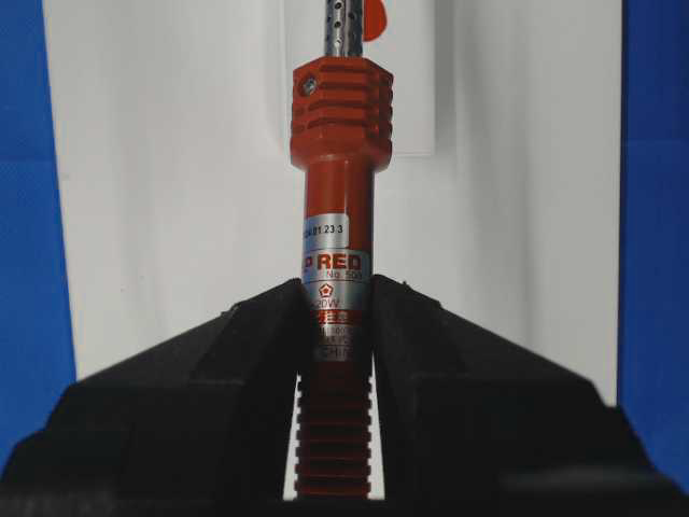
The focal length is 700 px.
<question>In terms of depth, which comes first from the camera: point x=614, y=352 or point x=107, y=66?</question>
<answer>point x=107, y=66</answer>
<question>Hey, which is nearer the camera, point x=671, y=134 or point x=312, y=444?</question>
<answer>point x=312, y=444</answer>
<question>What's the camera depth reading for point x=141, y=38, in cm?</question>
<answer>25.7 centimetres</answer>
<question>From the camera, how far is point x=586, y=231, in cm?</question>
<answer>29.7 centimetres</answer>
